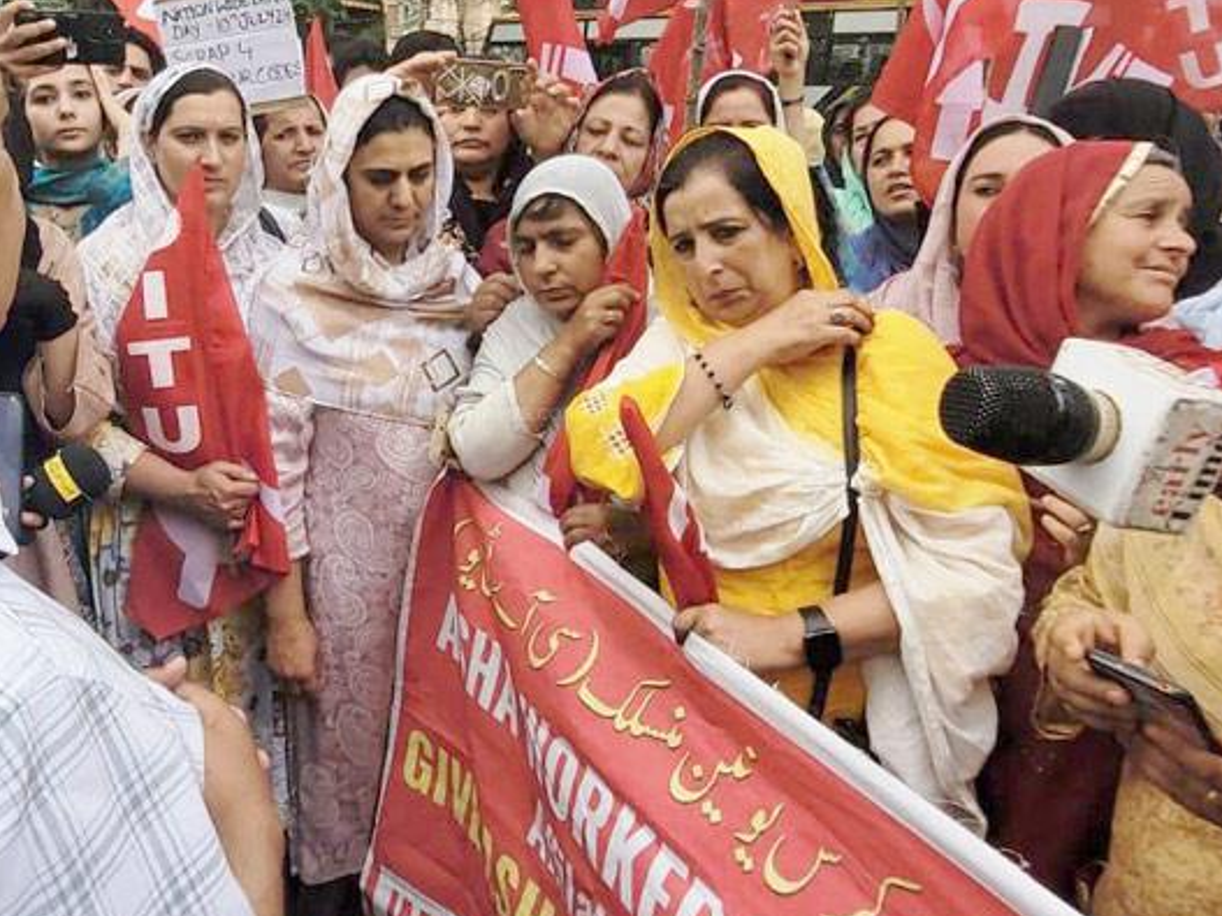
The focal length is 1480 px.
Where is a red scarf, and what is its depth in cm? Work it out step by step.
Position in the image: (1035, 256)
Opposite edges: (982, 365), (1088, 144)
Apparent size = √((1088 - 982)² + (365 - 144)²) = 245 px
True size ≈ 31.8 cm
Distance = focal length × true size / apparent size = 1480 × 31.8 / 245 = 192.1 cm
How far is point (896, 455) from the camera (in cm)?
171.8
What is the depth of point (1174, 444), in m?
1.064
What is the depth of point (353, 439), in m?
2.409
